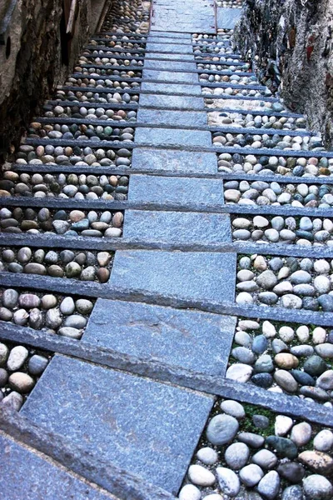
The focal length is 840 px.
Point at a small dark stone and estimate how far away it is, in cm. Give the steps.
Pixel: (282, 446)
Opposite edges: (266, 437), (297, 454)
Size in pixels = √((297 - 266)² + (454 - 437)²) = 35 px
Physical size ≈ 9.0 cm
Depth = focal length · physical size / size in pixels = 840 · 9.0 / 35 = 216.0 cm
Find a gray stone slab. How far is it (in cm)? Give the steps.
Pixel: (121, 418)
Opposite edges: (36, 385), (196, 445)
Size in pixels = √((196 - 36)² + (445 - 385)²) = 171 px
Physical size ≈ 45.0 cm
Depth = focal length · physical size / size in pixels = 840 · 45.0 / 171 = 221.1 cm
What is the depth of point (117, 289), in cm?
265.2
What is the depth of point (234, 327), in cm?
253.2
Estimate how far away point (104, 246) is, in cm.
289.3
